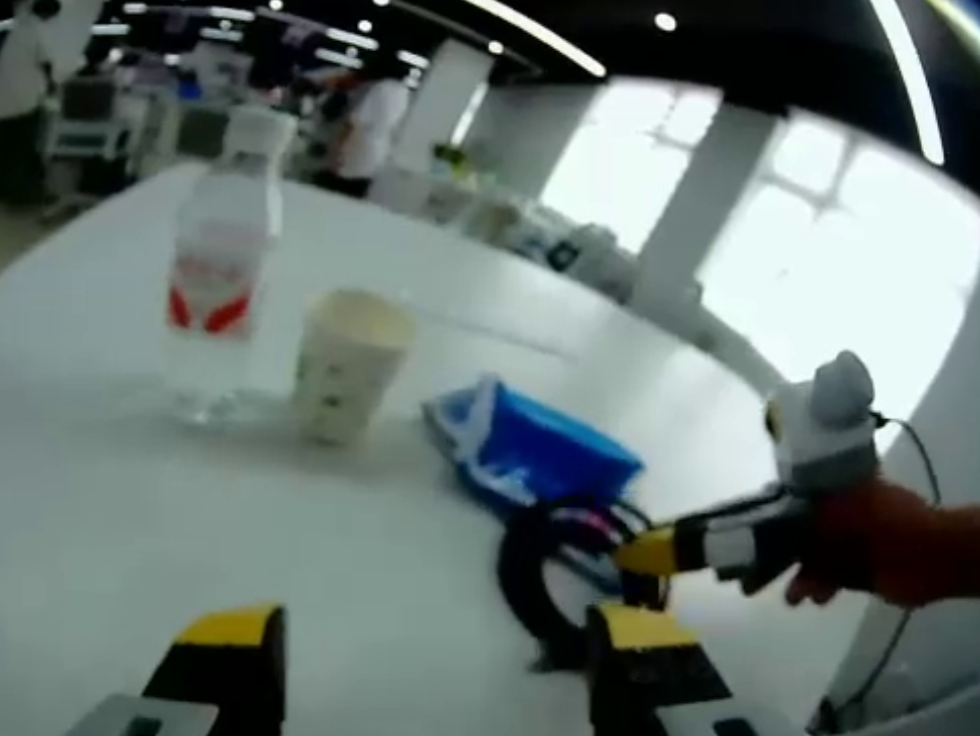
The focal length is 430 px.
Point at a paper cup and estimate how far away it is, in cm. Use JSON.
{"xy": [344, 360], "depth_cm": 21.9}
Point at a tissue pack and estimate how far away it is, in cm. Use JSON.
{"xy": [528, 443], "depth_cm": 28.8}
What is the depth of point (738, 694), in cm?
21.6
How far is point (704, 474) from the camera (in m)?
0.50
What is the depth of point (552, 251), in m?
2.58
